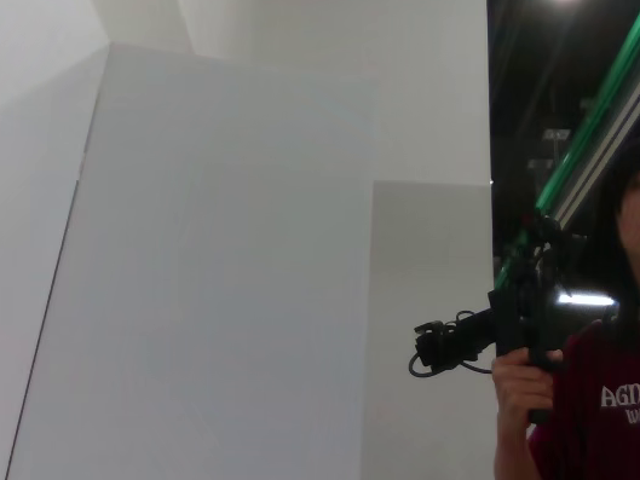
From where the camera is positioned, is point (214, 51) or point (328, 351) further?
point (214, 51)

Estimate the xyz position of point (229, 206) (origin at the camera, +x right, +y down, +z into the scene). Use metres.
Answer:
(-0.119, -0.045, 0.962)

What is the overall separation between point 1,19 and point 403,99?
1.426m

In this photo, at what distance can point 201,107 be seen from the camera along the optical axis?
101.7 cm

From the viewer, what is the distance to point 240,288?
36.15 inches

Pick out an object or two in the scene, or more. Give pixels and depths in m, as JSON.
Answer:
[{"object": "person", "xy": [628, 399], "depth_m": 1.088}]

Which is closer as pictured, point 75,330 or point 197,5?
point 75,330

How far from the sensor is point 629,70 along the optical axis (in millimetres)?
2794

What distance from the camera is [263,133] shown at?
1.014 meters

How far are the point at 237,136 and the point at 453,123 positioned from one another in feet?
3.717

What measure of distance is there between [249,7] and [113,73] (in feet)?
3.752

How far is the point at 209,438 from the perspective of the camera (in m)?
0.840

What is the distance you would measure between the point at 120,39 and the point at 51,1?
23.3 centimetres

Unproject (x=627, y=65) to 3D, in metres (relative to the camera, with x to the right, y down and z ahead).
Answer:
(1.135, -0.647, 2.791)

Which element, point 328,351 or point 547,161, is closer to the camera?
point 328,351

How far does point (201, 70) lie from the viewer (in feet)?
3.417

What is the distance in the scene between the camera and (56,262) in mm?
890

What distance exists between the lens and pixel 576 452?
112.4 centimetres
